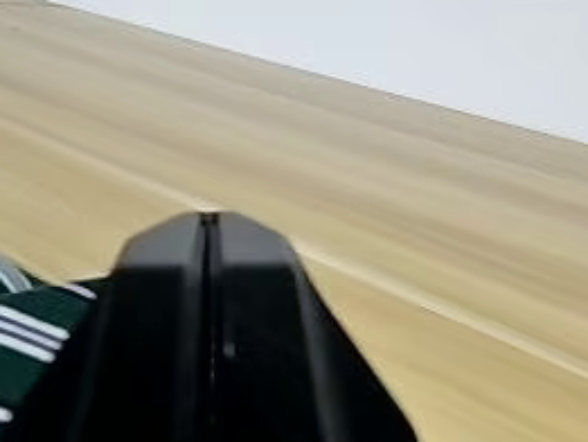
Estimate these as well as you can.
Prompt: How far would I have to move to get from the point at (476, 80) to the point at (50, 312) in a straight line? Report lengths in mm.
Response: Around 542 mm

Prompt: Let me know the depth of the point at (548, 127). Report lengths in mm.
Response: Around 639 mm

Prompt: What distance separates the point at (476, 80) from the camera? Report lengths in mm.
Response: Around 643 mm

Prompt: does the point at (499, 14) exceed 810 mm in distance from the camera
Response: No

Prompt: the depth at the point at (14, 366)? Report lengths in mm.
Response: Around 154 mm

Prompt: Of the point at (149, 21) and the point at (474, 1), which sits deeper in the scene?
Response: The point at (149, 21)

